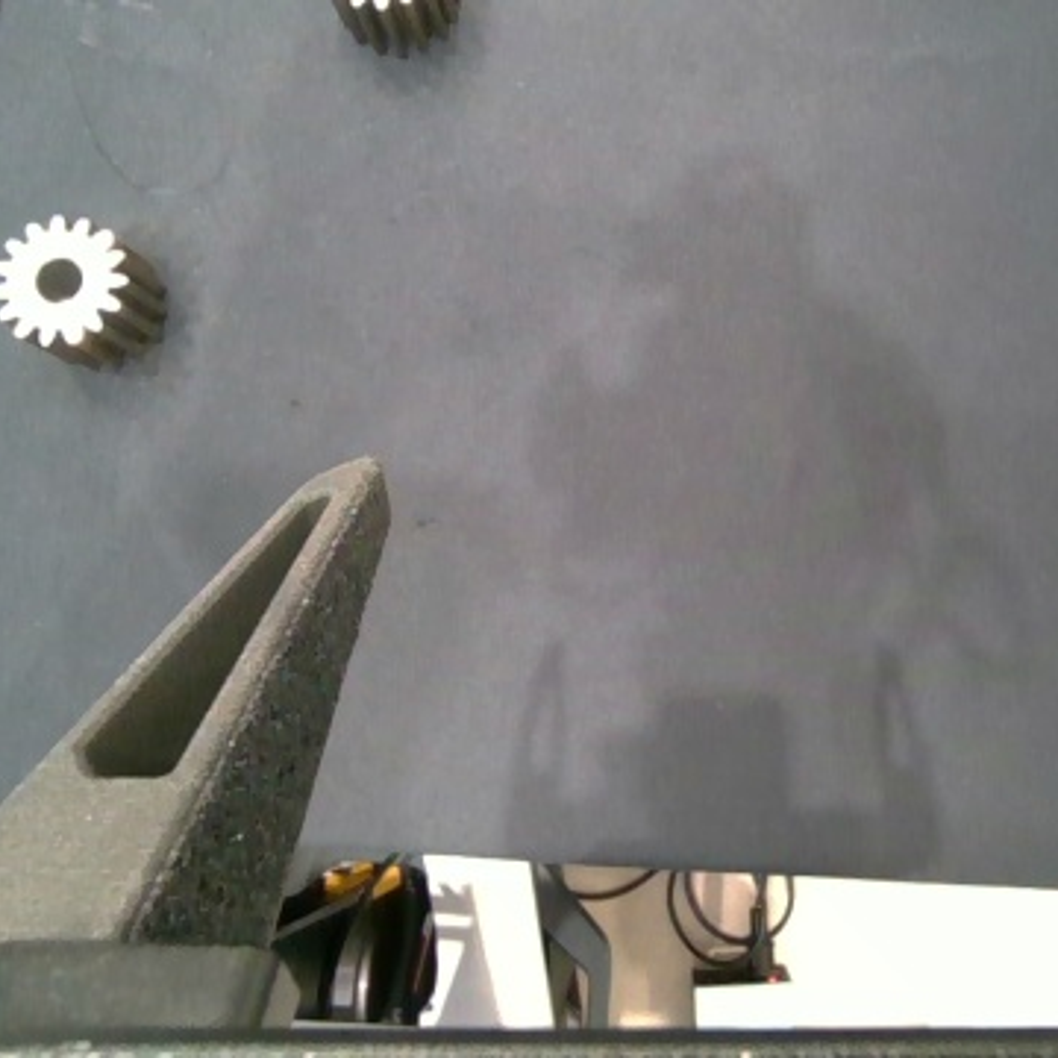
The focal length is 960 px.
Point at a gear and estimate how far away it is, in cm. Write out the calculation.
Position in the image: (77, 292)
Edges: (53, 354), (110, 231)
Size in pixels = √((110 - 53)² + (354 - 231)²) = 136 px
Actual size ≈ 4.2 cm
Depth = focal length · actual size / size in pixels = 960 · 4.2 / 136 = 29.6 cm
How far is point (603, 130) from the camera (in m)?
0.325
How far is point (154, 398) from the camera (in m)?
0.314
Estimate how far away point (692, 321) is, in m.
0.316
